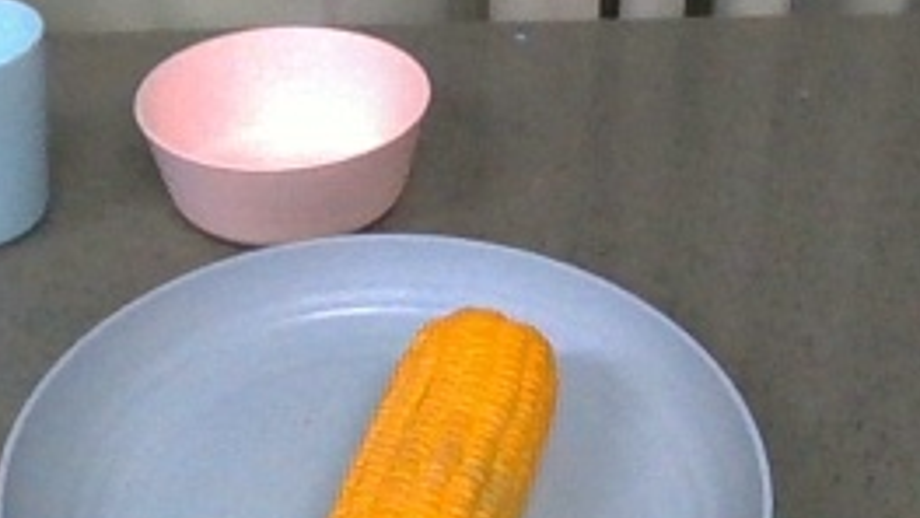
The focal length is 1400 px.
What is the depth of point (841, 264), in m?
0.532
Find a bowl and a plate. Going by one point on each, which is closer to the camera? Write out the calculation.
Bowl: at (285, 127), depth: about 60.1 cm
Plate: at (176, 460), depth: about 43.7 cm
Compare the depths: 43.7 < 60.1
Answer: plate
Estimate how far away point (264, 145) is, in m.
0.598
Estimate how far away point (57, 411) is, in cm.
42.7
